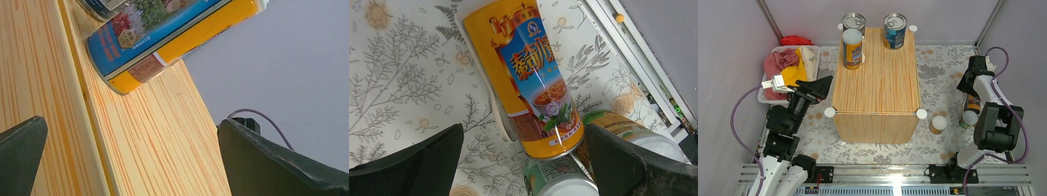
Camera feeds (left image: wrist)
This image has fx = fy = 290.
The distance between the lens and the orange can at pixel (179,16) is 21.8 cm.
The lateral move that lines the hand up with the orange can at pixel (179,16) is 3.7 cm right.
